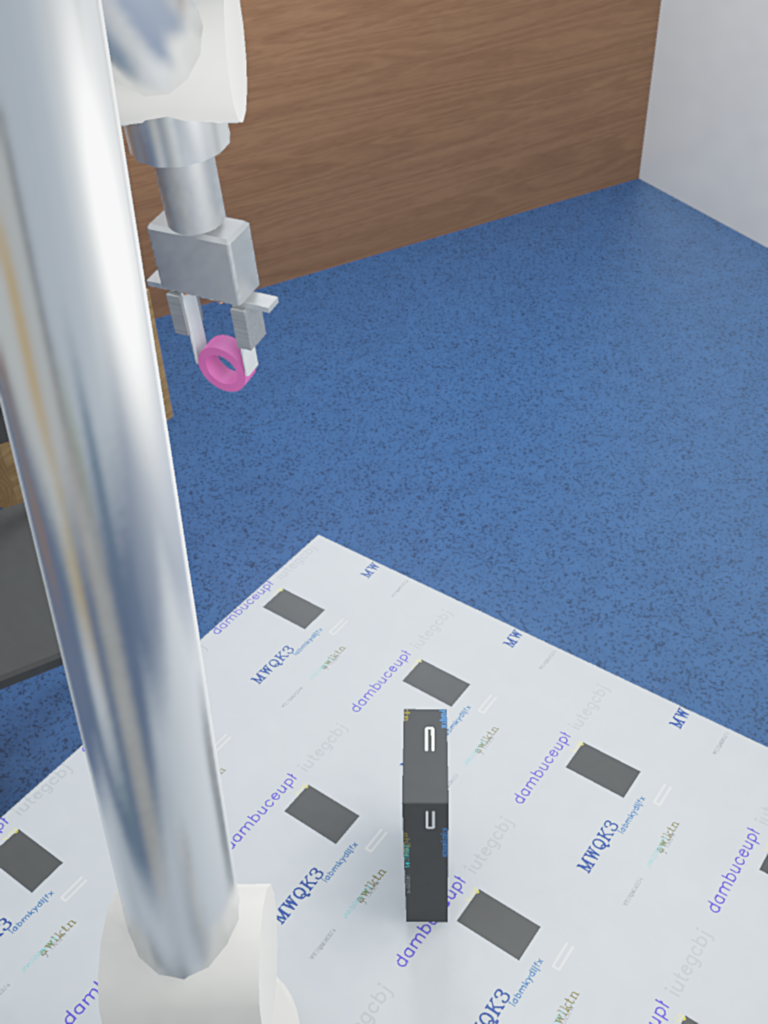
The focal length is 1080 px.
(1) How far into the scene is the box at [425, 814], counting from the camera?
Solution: 2.8 feet.
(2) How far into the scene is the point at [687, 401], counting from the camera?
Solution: 9.8 feet.
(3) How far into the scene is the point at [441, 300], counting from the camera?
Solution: 11.4 feet.
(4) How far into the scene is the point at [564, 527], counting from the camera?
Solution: 8.6 feet.
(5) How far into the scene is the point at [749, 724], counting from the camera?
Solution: 7.1 feet.
